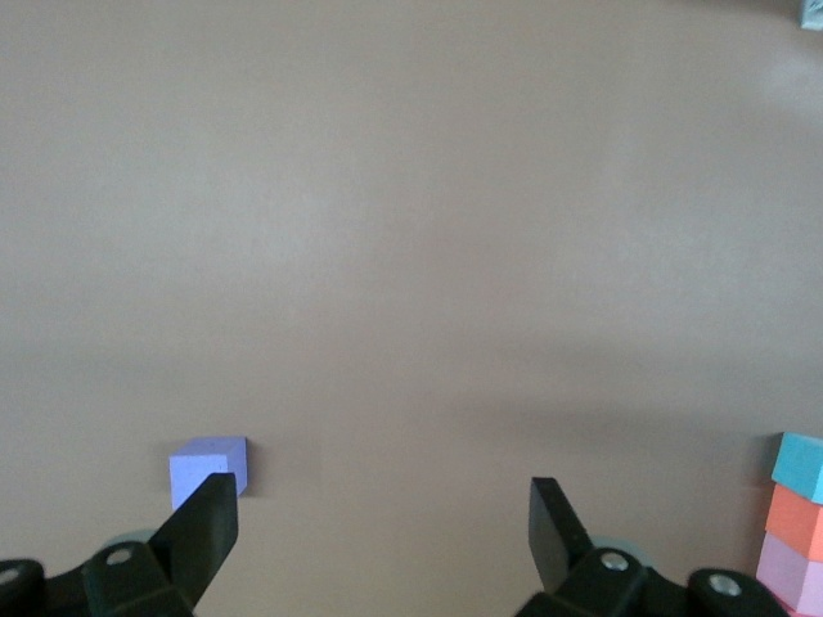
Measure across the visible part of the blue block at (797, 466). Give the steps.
Physical span: about 6.3 cm
Edge pixels: (797, 435), (797, 492)
Span in pixels = 492 - 435 = 57 px
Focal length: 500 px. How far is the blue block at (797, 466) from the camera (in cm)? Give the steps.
Depth = focal length * physical span / span in pixels = 500 * 6.3 / 57 = 55.3 cm
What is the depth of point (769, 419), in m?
0.58
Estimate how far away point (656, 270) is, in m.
0.57
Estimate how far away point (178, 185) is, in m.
0.56
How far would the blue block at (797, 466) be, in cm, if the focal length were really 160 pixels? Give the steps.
Depth = focal length * physical span / span in pixels = 160 * 6.3 / 57 = 17.7 cm
